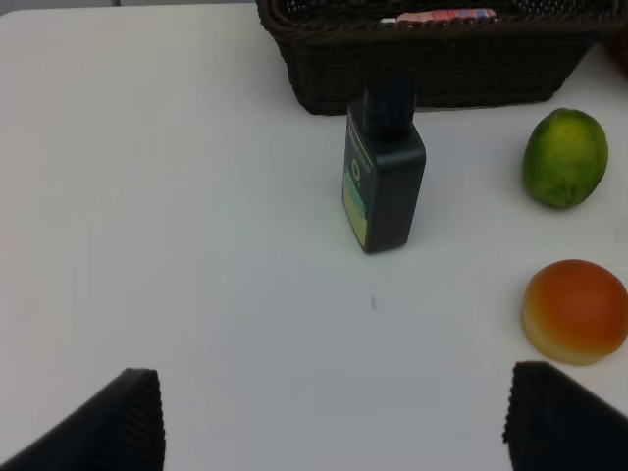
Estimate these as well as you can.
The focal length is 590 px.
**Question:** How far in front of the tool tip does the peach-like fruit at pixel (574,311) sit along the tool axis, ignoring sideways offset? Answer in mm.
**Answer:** 205 millimetres

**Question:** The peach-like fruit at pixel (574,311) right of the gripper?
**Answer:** yes

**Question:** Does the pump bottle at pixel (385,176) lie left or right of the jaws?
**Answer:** right

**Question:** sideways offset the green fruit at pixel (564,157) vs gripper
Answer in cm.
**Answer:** 17.3 centimetres to the right

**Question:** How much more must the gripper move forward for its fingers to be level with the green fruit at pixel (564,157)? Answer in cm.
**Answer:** 31.2 centimetres

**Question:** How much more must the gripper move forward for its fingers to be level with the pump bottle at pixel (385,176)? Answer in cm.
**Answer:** 24.0 centimetres

